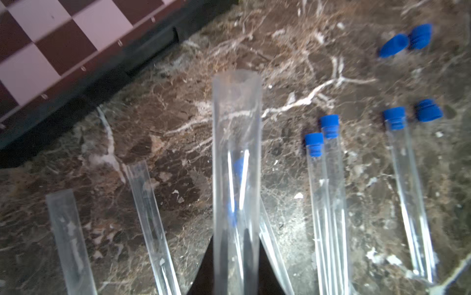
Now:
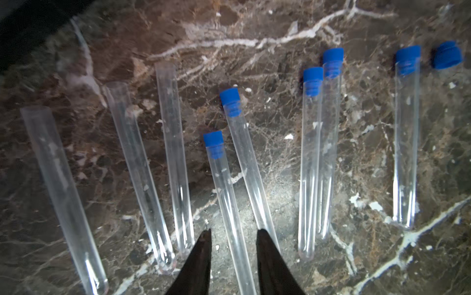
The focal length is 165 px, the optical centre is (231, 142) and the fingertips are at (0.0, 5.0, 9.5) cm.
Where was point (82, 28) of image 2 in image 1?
[106, 113]
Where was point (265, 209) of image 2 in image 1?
[283, 274]
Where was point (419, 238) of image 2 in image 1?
[445, 292]
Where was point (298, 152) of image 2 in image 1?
[309, 210]
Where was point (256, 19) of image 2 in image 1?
[258, 93]
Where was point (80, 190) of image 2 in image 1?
[94, 271]
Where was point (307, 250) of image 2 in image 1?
out of view
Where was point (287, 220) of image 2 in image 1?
[307, 284]
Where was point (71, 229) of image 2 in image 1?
out of view
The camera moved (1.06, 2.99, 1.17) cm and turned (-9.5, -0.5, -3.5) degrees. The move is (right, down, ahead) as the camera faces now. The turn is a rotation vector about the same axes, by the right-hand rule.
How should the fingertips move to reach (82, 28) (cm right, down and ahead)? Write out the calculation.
Same point in image 1: (106, 113)
Lens distortion: small, but non-square pixels can throw off triangulation
Estimated depth ≈ 13.1 cm
Right of the camera ≈ -11.9 cm
Down from the camera ≈ -8.5 cm
From the fingertips = (right, down, depth) - fingertips = (-11.9, -8.5, 13.1) - (0.0, 5.0, 9.5) = (-11.9, -13.5, 3.6) cm
Would closing now pinch that exact spot? no
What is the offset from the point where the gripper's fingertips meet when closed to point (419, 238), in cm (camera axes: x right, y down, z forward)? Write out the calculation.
Same point in image 1: (445, 292)
Lens distortion: small, but non-square pixels can throw off triangulation
Estimated depth ≈ 17.0 cm
Right of the camera ≈ 19.4 cm
Down from the camera ≈ 9.3 cm
From the fingertips = (right, down, depth) - fingertips = (19.4, 9.3, 17.0) - (0.0, 5.0, 9.5) = (19.4, 4.3, 7.5) cm
Would closing now pinch that exact spot? no
